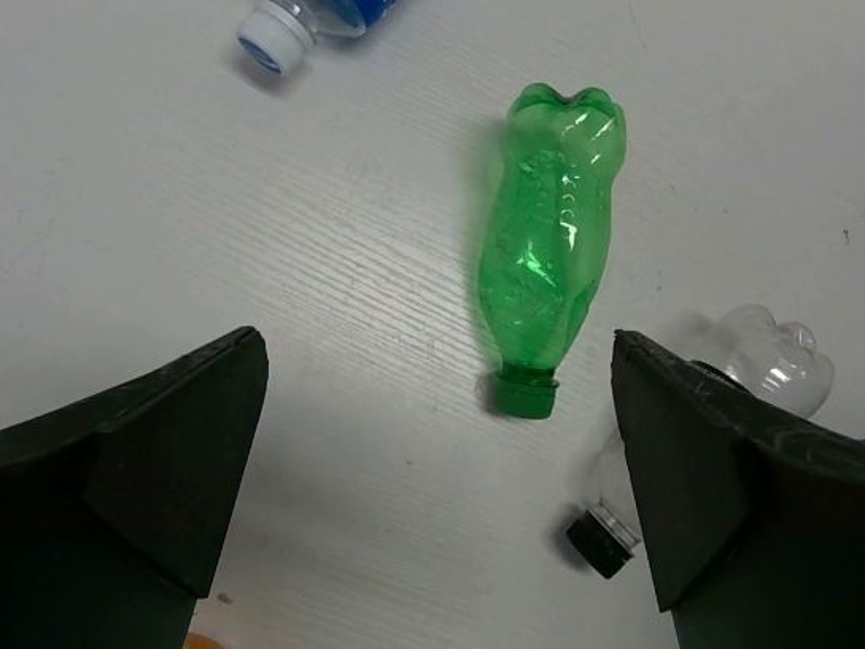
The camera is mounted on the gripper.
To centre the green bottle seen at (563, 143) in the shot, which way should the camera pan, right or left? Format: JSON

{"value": "right"}

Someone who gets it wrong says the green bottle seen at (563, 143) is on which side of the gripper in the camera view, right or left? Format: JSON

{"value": "left"}

